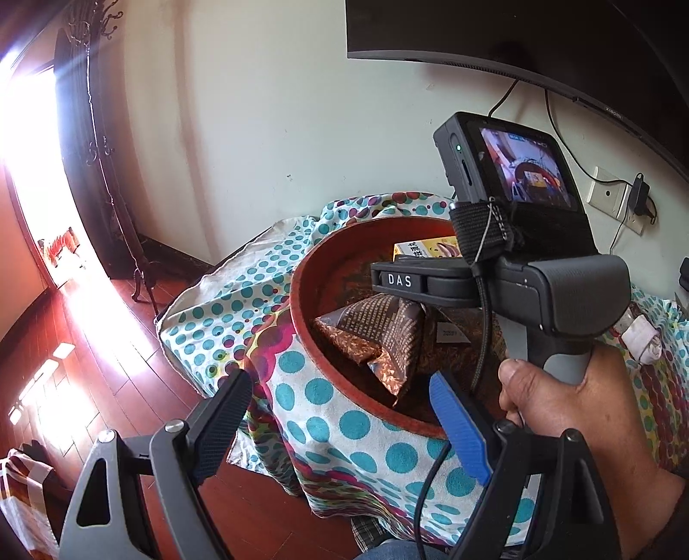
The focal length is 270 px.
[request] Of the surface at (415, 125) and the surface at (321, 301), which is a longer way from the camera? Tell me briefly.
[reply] It's the surface at (415, 125).
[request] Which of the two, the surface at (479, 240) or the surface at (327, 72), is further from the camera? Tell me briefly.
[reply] I'd go with the surface at (327, 72).
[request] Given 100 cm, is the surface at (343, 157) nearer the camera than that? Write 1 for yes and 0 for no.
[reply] 1
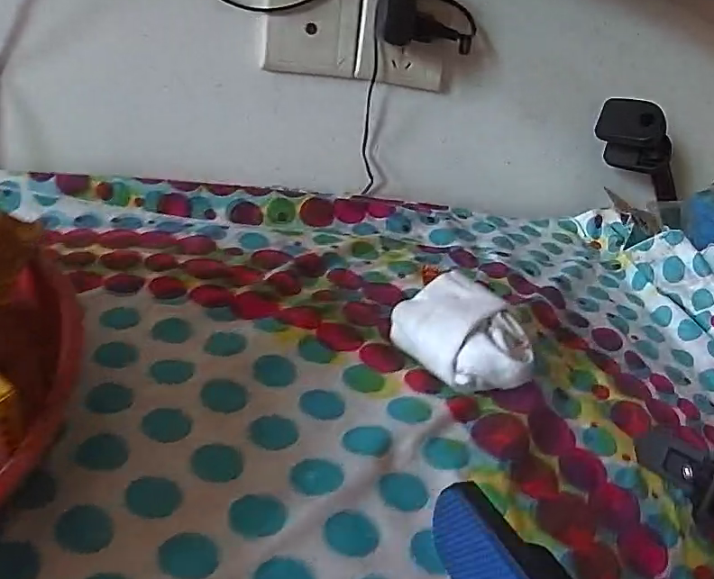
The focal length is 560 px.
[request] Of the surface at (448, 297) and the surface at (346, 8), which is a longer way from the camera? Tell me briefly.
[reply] It's the surface at (346, 8).
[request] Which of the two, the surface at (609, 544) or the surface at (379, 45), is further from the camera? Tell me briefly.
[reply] I'd go with the surface at (379, 45).
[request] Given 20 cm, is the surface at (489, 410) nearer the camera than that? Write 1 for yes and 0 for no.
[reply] 0
